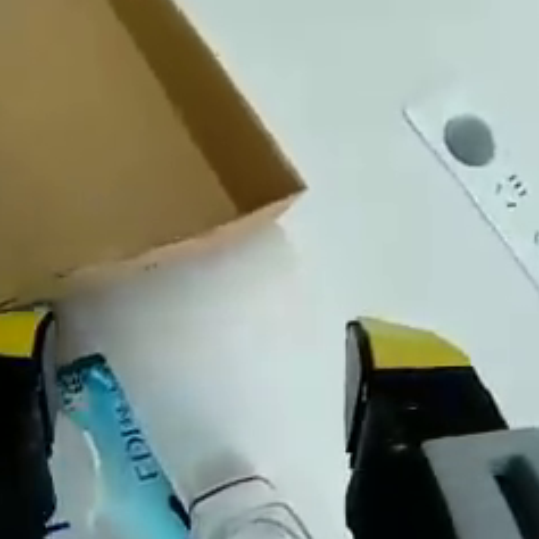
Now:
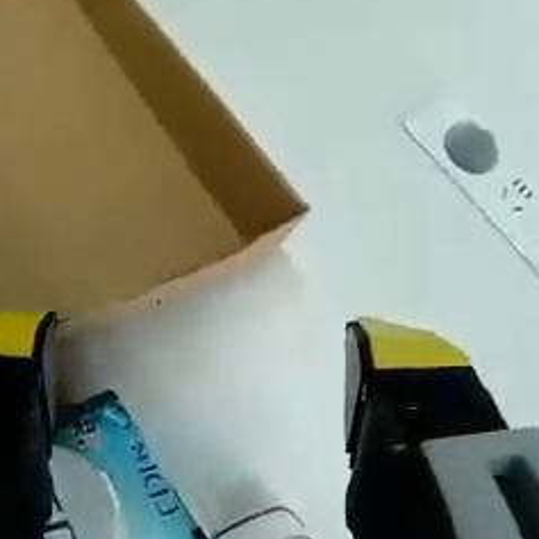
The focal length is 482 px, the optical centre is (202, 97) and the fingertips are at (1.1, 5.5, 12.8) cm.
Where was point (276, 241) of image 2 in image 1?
[271, 215]
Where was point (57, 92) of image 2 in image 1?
[68, 54]
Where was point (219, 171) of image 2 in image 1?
[222, 145]
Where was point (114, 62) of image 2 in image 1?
[125, 31]
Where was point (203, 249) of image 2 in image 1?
[201, 219]
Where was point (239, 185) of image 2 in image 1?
[241, 160]
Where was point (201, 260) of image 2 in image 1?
[196, 228]
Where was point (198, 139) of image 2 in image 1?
[204, 114]
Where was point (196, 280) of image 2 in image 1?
[189, 247]
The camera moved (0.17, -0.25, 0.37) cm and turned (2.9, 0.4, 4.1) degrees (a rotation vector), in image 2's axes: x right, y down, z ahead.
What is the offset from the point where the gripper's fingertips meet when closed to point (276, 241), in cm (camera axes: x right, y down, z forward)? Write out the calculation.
In image 1: (271, 215)
Lens distortion: small
With the camera's turn undone = (271, 215) rotated by (-2.9, -0.4, -4.1) degrees = (278, 236)
Parallax in y = 236 - 241 = -5 px, too small to triangulate
Depth ≈ 22.2 cm
Right of the camera ≈ 3.5 cm
Down from the camera ≈ 6.9 cm
Offset = (right, down, depth) - fingertips = (3.5, 6.9, 22.2) - (1.1, 5.5, 12.8) = (2.4, 1.4, 9.4) cm
Is that point where the fingertips would close? no
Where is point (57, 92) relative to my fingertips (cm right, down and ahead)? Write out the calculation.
In image 1: (68, 54)
Lens distortion: small
With the camera's turn undone = (68, 54) rotated by (-2.9, -0.4, -4.1) degrees = (63, 88)
Parallax in x = 63 - 57 = 6 px, too small to triangulate
Depth ≈ 26.9 cm
Right of the camera ≈ -8.4 cm
Down from the camera ≈ -0.3 cm
Offset = (right, down, depth) - fingertips = (-8.4, -0.3, 26.9) - (1.1, 5.5, 12.8) = (-9.5, -5.8, 14.1) cm
Is that point where the fingertips would close? no
